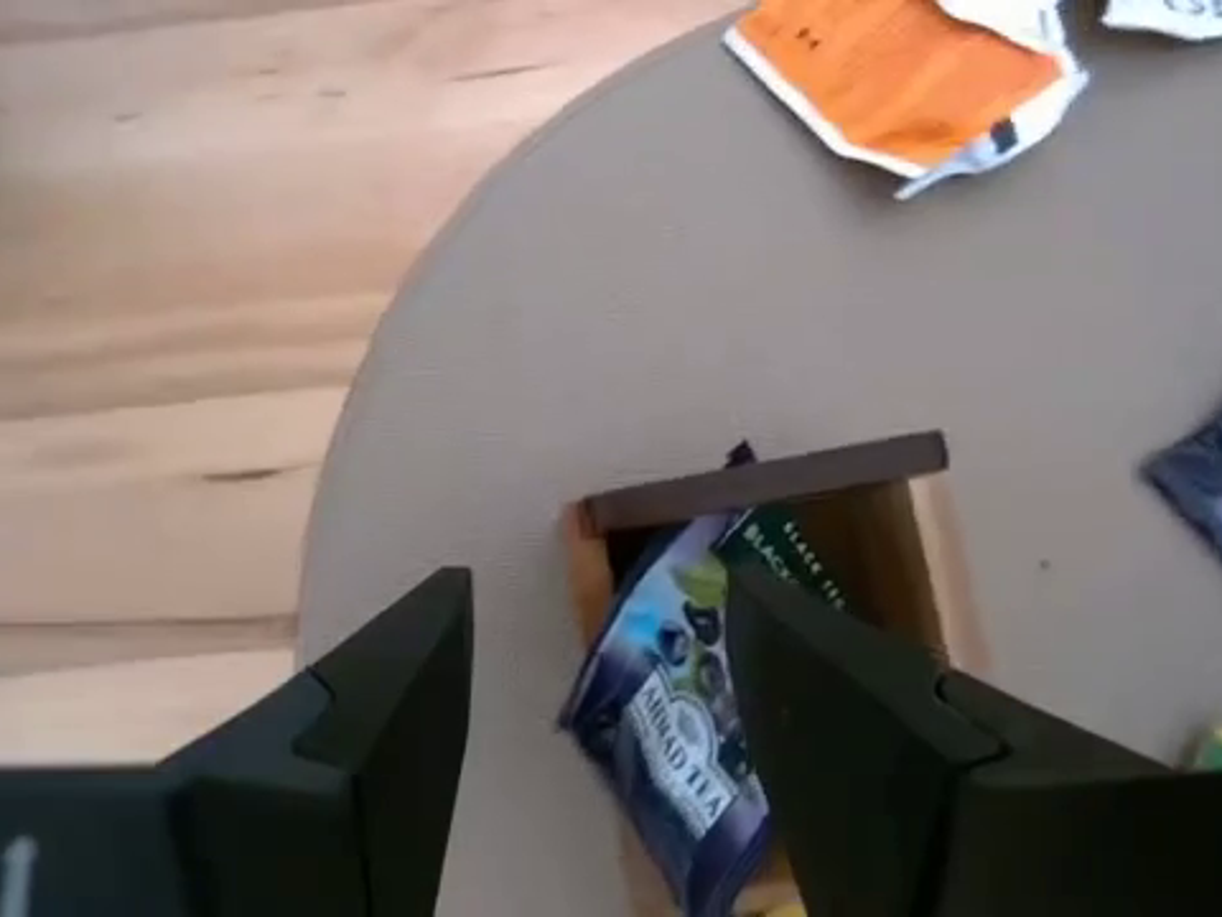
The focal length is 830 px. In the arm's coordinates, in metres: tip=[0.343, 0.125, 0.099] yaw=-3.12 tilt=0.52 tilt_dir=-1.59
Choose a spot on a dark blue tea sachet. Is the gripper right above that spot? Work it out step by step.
Dark blue tea sachet: at (688, 701)
Where the gripper would land: (573, 610)
Offset right in the picture: about 0.020 m
Offset up in the picture: about -0.016 m
Picture right, in the arm's axes = (cos(yaw), sin(yaw)) = (cos(-3.12), sin(-3.12)) = (-1.000, -0.022)
Picture up, in the arm's axes = (-sin(yaw), cos(yaw)) = (0.022, -1.000)
Move = offset right * picture right + offset up * picture up = 0.020 * (-1.000, -0.022) + (-0.016) * (0.022, -1.000) = (-0.020, 0.016) m
Target = tip + move = (0.343, 0.125) + (-0.020, 0.016) = (0.323, 0.141) m
Distance to move = sqrt((-0.020)^2 + 0.016^2) = 0.026 m
Lined up (within 0.02 m)? 0.026 >= 0.02, so no
